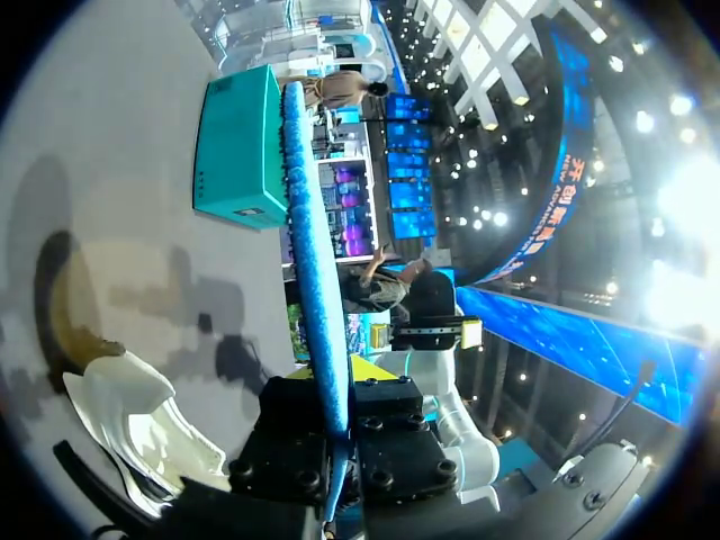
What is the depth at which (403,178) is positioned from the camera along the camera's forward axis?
580.1 cm

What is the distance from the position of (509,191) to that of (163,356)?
524.3cm

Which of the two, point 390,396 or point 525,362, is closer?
point 390,396

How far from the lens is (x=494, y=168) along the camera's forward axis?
4.110 m

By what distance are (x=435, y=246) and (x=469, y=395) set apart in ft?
13.695

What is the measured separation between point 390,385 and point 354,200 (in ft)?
18.805

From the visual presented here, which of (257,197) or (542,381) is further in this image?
(542,381)

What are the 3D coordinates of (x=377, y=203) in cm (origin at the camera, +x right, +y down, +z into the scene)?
(61.9, -166.7, 580.8)

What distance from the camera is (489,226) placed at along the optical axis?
4.563 metres

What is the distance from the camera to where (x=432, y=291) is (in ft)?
1.072

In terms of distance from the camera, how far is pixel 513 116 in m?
3.152

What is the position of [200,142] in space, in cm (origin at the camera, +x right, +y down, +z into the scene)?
(-28.3, -23.7, 33.0)

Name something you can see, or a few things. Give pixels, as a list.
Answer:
- shoe [136, 417]
- insole [316, 271]

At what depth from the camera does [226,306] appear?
450mm

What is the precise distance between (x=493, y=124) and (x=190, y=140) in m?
5.192

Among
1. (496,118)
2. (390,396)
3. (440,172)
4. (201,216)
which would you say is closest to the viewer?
(390,396)

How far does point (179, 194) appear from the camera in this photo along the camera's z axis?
0.295 meters

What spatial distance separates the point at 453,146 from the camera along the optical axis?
5.259m
